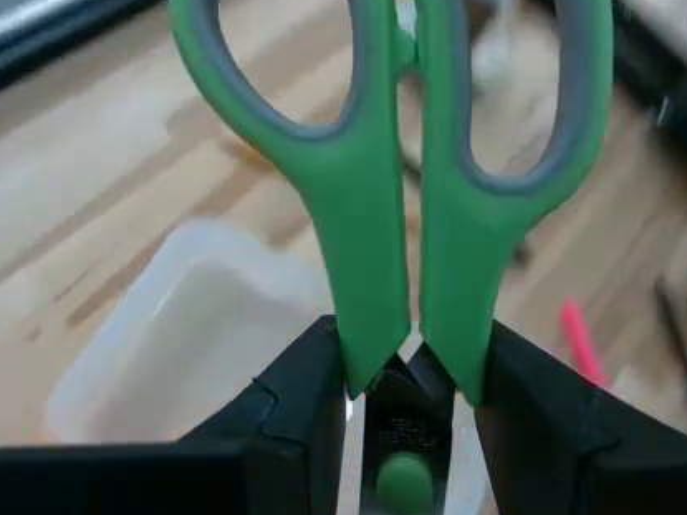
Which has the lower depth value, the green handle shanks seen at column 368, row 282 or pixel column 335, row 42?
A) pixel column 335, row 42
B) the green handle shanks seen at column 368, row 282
B
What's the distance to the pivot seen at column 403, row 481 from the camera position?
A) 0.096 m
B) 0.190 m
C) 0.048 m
A
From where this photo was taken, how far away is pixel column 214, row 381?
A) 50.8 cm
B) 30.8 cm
B
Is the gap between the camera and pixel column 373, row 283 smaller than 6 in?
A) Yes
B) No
A
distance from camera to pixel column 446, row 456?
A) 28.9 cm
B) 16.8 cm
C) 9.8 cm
C
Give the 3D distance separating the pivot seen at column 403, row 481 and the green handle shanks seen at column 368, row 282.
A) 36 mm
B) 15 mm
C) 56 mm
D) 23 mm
A
